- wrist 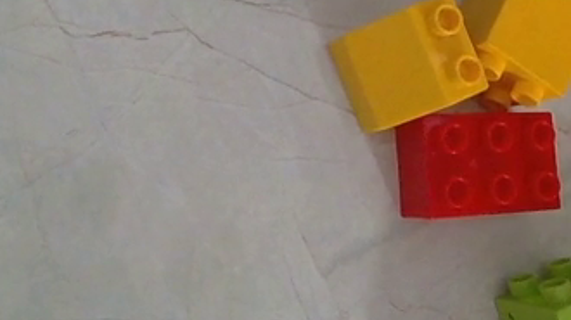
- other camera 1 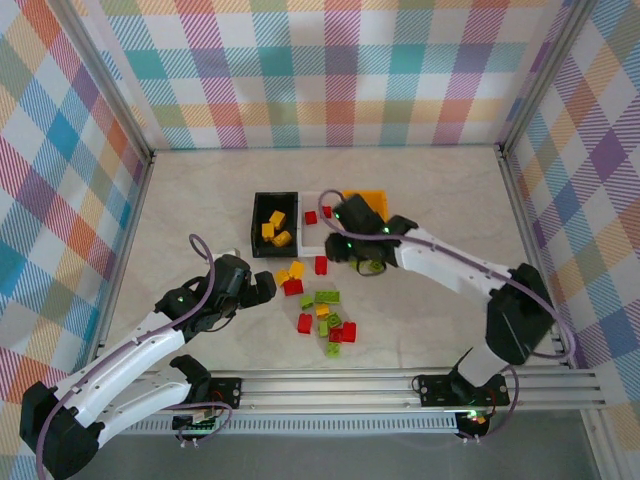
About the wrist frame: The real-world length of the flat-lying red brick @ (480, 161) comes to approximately 5.2 cm.
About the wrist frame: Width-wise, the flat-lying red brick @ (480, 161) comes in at 3.2 cm.
